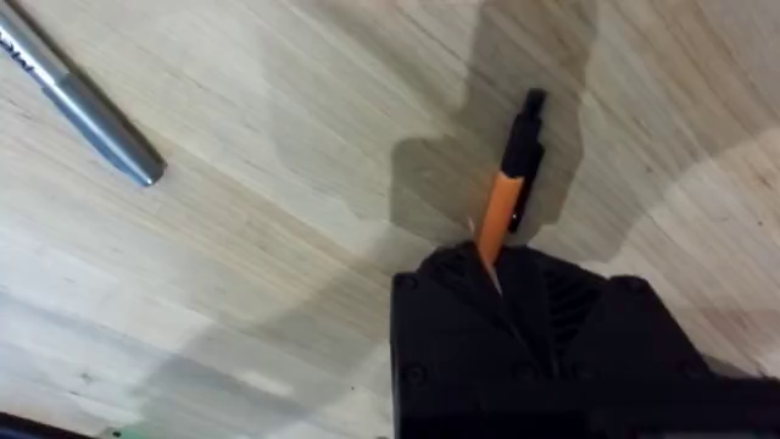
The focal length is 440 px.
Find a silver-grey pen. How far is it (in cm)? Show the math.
Pixel: (84, 104)
Edge pixels: (58, 110), (90, 79)
Size in the image = √((90 − 58)² + (110 − 79)²) = 45 px
True size ≈ 1.5 cm
Distance = focal length × true size / size in the image = 440 × 1.5 / 45 = 14.7 cm
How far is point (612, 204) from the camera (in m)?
0.189
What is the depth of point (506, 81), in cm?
15.4
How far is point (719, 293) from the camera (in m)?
0.226
